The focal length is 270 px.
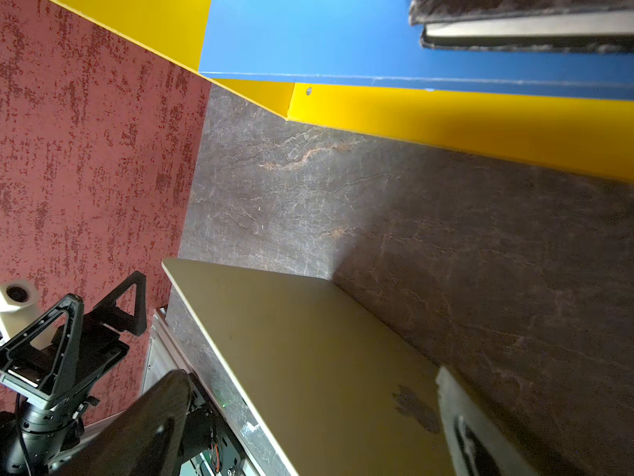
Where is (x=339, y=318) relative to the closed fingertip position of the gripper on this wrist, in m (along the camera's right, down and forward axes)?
(0.022, 0.019, 0.148)

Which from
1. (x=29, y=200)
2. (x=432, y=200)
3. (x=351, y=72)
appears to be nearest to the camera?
(x=351, y=72)

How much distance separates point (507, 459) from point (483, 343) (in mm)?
207

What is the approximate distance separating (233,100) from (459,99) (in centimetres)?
38.9

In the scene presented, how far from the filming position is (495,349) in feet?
0.774

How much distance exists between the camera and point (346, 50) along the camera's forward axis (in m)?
0.163

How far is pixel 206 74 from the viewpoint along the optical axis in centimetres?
26.9

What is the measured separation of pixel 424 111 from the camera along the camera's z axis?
264mm

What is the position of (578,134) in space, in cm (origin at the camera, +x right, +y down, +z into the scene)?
(19.0, -7.0, 19.9)

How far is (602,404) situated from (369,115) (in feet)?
0.974

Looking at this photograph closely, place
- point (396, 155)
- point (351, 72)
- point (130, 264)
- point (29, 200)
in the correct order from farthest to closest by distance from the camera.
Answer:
point (130, 264) > point (29, 200) > point (396, 155) > point (351, 72)

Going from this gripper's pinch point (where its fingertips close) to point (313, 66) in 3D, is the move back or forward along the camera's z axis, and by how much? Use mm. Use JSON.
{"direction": "forward", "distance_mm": 83}

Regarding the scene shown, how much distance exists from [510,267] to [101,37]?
665 millimetres

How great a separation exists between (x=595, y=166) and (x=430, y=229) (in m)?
0.120

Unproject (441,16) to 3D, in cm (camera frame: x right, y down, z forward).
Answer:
(5.1, -8.6, 11.0)

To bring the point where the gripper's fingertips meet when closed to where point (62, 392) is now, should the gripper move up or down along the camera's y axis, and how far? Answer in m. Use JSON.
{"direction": "down", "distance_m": 0.082}

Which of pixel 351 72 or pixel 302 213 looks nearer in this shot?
pixel 351 72

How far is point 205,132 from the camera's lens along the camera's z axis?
1.777 ft

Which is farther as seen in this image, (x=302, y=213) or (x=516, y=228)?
(x=302, y=213)

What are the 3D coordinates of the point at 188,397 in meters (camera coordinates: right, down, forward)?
(-0.048, 0.055, 0.099)

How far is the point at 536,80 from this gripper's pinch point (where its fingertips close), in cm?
14.3

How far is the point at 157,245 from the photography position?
24.55 inches

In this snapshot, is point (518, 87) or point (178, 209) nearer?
point (518, 87)

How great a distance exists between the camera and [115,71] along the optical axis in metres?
0.463

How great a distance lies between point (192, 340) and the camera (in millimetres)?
556

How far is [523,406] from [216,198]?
501 mm

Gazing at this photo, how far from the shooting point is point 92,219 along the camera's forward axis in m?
0.511
